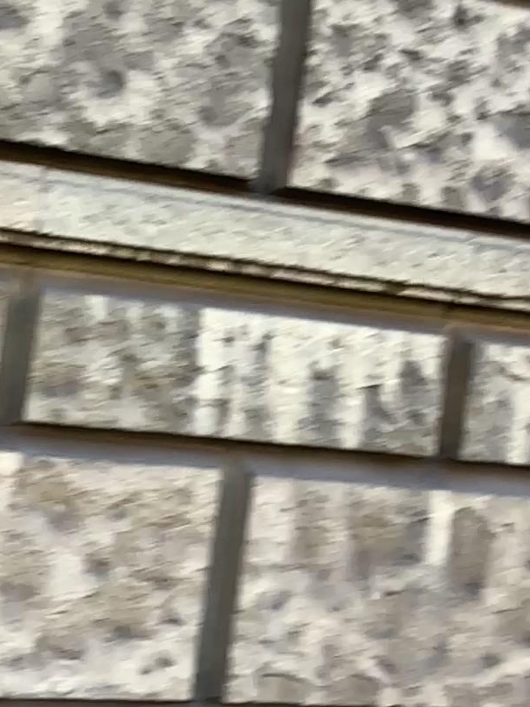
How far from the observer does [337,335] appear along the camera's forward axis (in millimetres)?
2790

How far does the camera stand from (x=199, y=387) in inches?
107

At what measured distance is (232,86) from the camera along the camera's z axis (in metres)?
2.70

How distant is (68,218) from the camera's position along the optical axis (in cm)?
262

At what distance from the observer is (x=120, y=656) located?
8.93ft

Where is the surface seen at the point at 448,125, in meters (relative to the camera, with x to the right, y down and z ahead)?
(0.38, -0.47, 2.82)

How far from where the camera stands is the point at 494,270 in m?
2.85

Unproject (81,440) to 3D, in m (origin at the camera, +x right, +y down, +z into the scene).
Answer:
(-0.34, 0.16, 2.68)

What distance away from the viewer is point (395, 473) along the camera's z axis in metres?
2.85

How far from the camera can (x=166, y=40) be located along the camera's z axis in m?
2.65

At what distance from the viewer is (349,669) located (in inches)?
112
